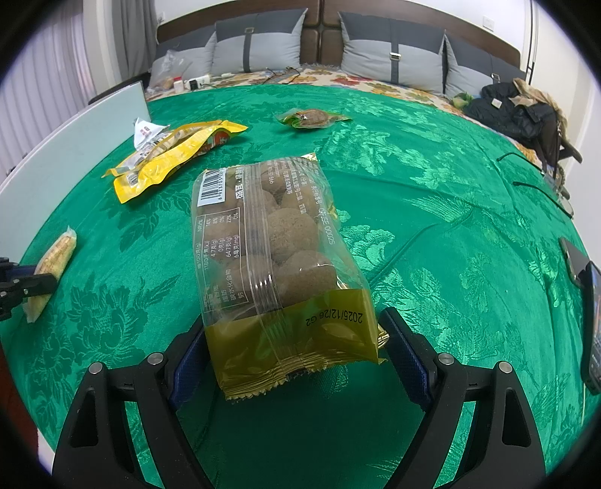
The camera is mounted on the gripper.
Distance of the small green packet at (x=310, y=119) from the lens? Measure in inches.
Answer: 9.6 in.
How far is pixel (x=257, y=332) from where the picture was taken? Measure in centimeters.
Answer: 7.5 cm.
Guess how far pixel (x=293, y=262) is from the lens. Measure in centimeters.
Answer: 7.9 cm.
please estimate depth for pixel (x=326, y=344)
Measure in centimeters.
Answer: 7.8 cm.
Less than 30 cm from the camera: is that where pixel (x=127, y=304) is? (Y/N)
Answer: Y.
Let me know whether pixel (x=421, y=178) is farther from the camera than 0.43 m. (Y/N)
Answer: N.
